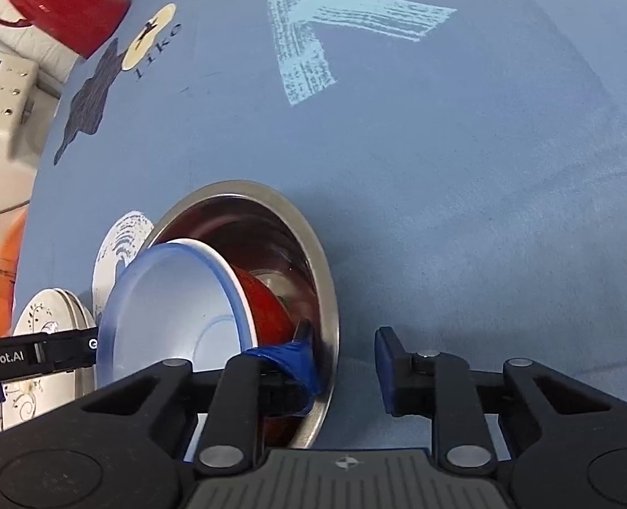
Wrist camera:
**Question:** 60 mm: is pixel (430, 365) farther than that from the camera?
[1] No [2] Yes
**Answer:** 2

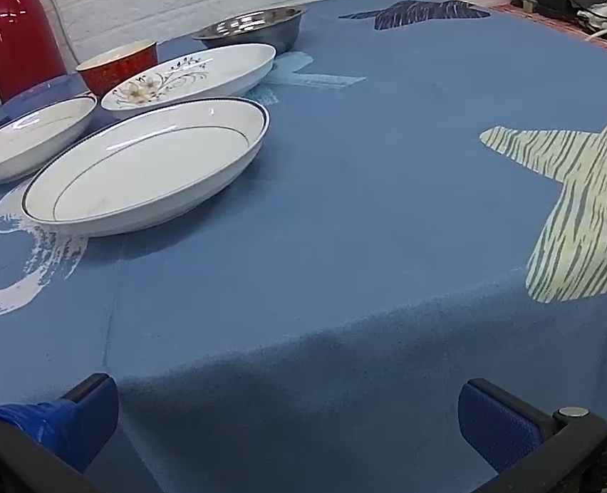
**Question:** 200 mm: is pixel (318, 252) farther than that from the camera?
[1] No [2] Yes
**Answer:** 2

